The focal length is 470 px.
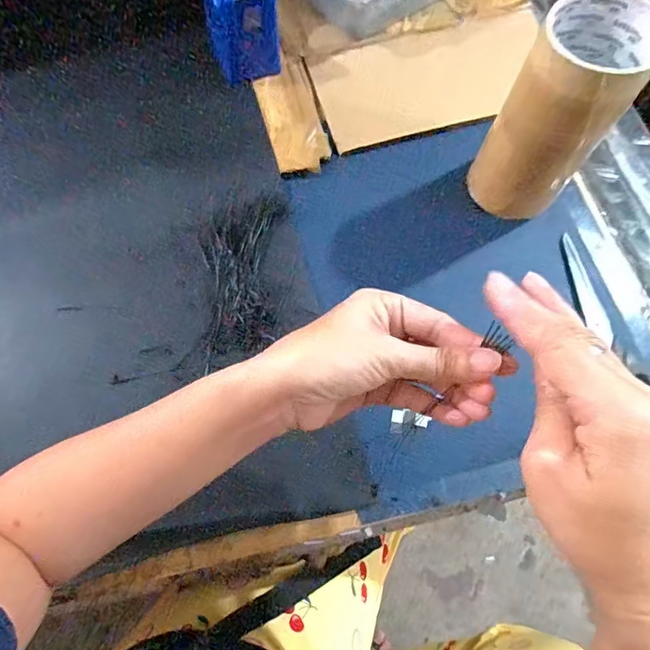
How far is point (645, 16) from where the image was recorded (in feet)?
1.28

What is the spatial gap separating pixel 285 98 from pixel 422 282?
243 millimetres

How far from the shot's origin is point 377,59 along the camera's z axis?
0.56 meters

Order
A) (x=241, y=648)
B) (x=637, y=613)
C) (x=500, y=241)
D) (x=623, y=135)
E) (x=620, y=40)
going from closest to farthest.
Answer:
(x=637, y=613), (x=241, y=648), (x=620, y=40), (x=500, y=241), (x=623, y=135)

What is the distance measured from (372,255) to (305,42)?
10.59 inches

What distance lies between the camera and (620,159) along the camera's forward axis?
53.8 cm

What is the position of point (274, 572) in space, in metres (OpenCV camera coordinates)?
(-0.047, 0.226, 0.401)

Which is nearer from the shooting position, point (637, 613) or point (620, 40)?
point (637, 613)

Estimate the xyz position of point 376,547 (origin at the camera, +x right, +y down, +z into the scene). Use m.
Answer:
(0.052, 0.234, 0.475)

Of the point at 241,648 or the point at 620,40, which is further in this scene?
the point at 620,40

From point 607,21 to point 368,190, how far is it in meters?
0.20

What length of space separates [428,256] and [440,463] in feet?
0.65

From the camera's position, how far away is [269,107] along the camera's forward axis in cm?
52.1

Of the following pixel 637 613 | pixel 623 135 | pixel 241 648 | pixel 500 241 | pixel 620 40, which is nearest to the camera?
pixel 637 613

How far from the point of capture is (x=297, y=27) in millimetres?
583

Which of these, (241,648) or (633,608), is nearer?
(633,608)

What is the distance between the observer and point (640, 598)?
203mm

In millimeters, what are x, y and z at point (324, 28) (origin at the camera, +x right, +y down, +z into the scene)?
(-7, -319, 569)

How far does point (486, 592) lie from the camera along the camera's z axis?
3.412 feet

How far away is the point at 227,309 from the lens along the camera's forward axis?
42.8cm

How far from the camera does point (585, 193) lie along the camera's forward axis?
50.8cm

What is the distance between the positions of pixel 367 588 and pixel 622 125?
0.55 meters

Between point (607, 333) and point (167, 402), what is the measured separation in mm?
379
